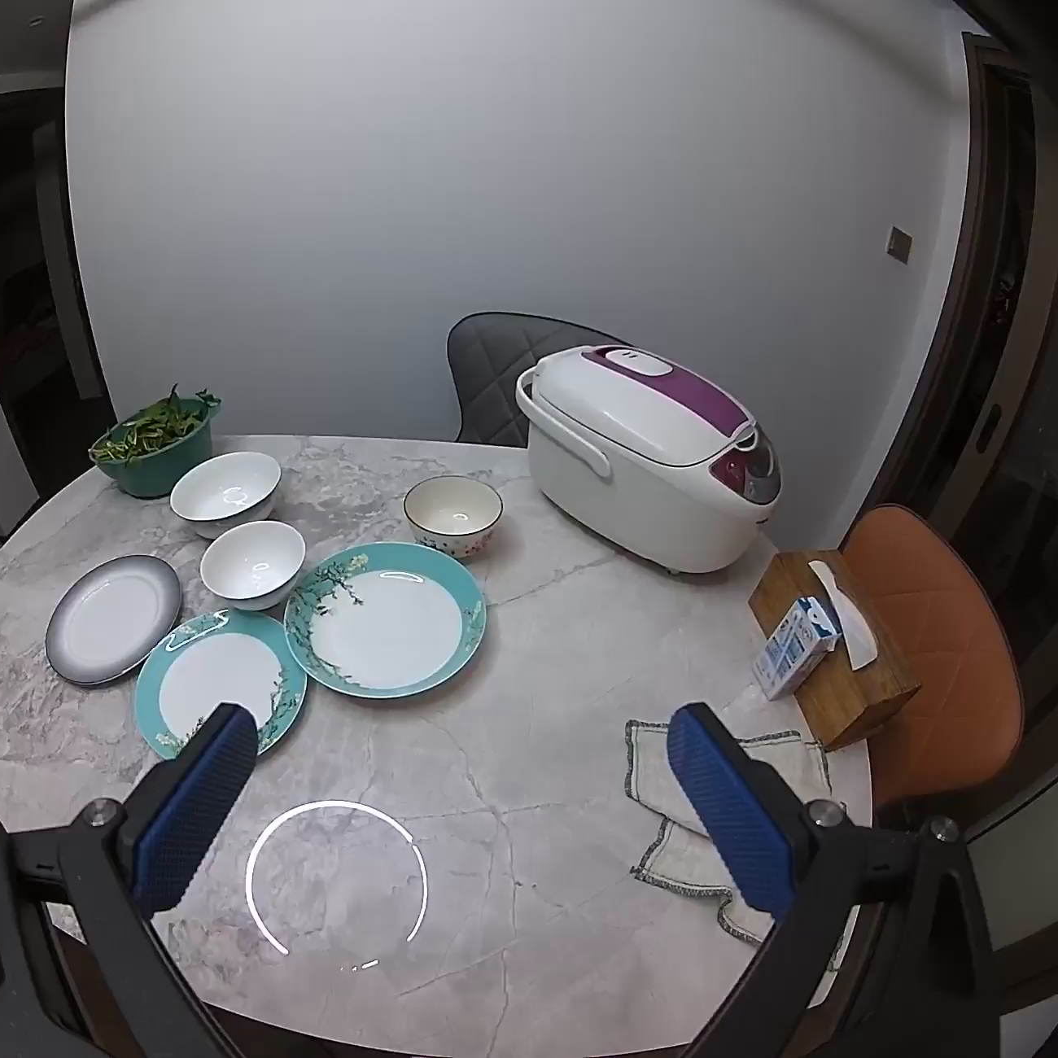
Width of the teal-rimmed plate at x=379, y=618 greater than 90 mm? Yes.
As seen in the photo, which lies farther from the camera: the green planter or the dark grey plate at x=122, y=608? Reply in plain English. The green planter is farther.
